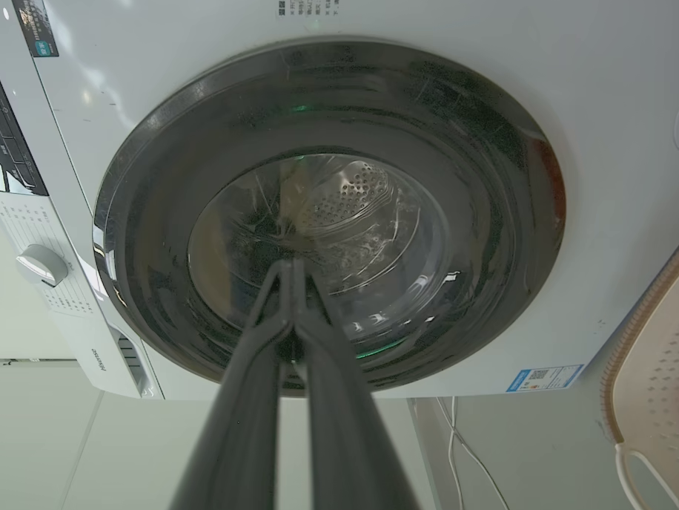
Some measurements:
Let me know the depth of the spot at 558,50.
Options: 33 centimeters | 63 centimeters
33 centimeters
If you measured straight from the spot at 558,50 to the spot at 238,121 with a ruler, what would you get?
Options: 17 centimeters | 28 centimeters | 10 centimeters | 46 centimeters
28 centimeters
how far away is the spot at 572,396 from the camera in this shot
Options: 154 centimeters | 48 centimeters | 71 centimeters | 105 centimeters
71 centimeters
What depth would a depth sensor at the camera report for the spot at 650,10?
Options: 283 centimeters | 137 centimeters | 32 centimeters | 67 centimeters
32 centimeters
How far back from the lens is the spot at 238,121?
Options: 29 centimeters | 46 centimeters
29 centimeters
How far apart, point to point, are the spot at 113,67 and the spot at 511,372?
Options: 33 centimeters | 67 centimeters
67 centimeters
